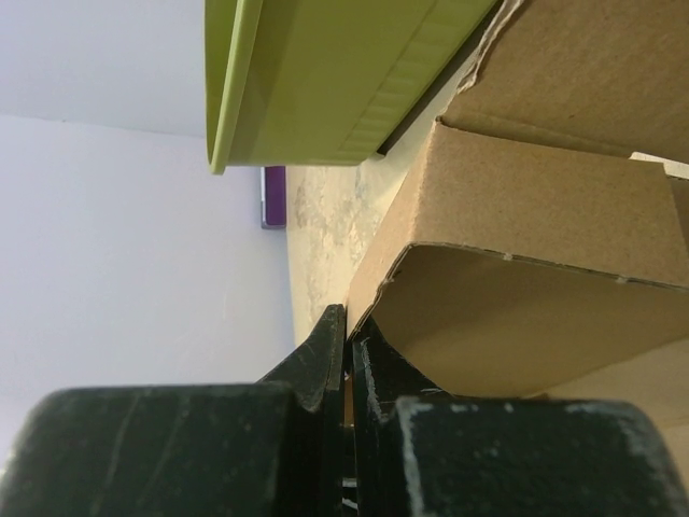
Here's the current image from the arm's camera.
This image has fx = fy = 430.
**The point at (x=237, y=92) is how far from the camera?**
Approximately 27.2 centimetres.

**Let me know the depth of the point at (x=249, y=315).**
Approximately 78.6 centimetres.

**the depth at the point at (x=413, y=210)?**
Approximately 9.2 centimetres.

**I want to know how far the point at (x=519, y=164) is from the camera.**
Approximately 10.2 centimetres.

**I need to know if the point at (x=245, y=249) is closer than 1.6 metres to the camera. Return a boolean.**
True

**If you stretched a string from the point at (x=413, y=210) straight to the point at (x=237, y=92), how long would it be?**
Approximately 22.4 centimetres.

